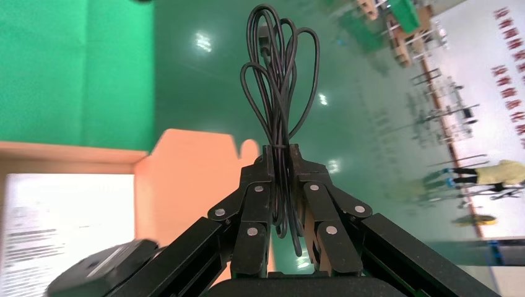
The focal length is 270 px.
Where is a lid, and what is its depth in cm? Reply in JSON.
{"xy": [186, 179], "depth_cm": 42.9}
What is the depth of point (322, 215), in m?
0.10
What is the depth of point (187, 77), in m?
0.56
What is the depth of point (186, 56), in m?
0.58
